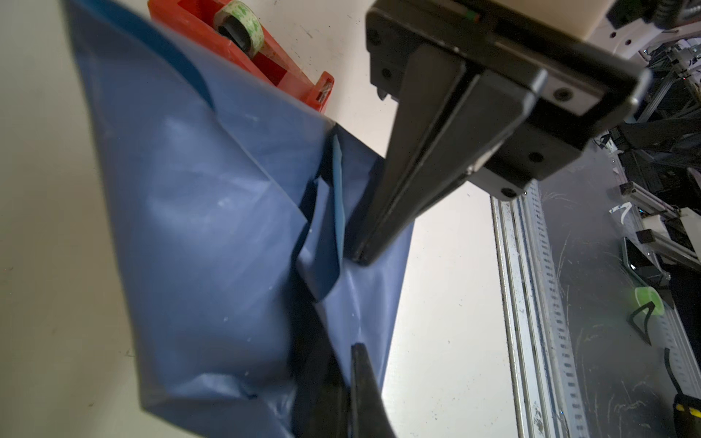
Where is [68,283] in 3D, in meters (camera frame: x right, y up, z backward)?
(-0.190, -0.042, -0.165)

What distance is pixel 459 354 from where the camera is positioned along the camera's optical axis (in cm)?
28.1

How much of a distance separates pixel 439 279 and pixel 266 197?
27.8 centimetres

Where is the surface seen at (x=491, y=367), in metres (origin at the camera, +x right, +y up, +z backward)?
(0.172, -0.170, -0.295)

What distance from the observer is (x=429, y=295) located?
11.38 inches

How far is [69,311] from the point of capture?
161 millimetres

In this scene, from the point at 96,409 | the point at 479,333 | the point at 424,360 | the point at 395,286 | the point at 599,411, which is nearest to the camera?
the point at 395,286

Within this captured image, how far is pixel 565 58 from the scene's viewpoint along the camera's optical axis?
3.43 inches

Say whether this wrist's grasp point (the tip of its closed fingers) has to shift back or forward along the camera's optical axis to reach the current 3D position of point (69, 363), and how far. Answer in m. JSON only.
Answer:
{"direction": "forward", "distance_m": 0.059}

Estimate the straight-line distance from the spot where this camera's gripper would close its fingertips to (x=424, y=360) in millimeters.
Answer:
204

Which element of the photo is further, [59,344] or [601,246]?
[601,246]

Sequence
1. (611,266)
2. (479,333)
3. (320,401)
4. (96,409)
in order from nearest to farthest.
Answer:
(320,401) → (96,409) → (479,333) → (611,266)

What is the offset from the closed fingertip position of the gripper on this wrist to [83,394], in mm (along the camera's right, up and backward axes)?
(-167, -53, -58)

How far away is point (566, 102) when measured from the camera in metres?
0.093

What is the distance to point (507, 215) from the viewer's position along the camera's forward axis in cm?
40.1

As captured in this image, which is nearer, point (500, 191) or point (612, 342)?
point (500, 191)

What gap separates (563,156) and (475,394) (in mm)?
274

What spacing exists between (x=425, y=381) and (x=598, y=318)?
1.243 feet

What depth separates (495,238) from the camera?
14.82 inches

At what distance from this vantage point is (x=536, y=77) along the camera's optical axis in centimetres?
8.2

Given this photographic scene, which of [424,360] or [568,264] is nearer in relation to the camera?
[424,360]

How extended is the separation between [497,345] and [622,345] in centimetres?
30.3

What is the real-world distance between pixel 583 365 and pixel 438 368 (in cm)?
27.1

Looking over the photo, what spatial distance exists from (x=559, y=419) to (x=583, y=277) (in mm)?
242

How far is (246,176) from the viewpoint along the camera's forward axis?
6.6 cm

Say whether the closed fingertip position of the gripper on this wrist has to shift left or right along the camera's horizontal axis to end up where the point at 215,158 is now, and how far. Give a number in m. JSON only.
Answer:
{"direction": "left", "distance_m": 0.033}

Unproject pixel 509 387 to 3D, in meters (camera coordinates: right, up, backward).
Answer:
(0.196, -0.193, -0.297)
